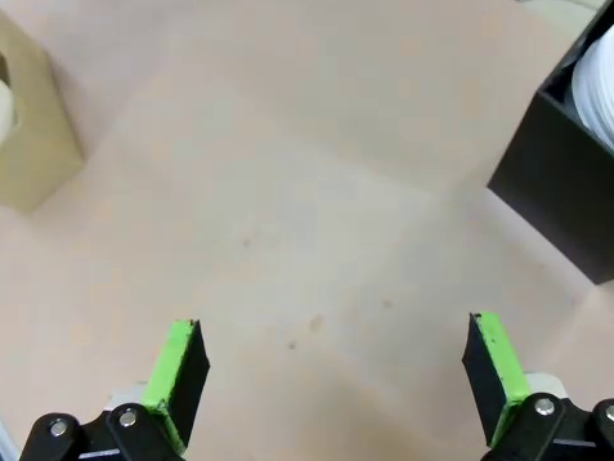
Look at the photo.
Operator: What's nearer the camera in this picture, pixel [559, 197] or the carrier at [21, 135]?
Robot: pixel [559, 197]
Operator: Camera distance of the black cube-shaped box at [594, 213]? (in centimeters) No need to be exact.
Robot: 22cm
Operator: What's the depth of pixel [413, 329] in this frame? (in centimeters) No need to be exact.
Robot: 31cm
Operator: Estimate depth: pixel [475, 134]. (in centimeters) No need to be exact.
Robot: 33cm
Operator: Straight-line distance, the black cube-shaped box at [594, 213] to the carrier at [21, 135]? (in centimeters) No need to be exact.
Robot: 39cm
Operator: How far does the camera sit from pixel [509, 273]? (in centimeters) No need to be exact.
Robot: 30cm
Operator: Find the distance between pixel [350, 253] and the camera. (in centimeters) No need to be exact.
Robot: 33cm
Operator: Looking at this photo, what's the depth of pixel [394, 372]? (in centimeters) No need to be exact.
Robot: 31cm
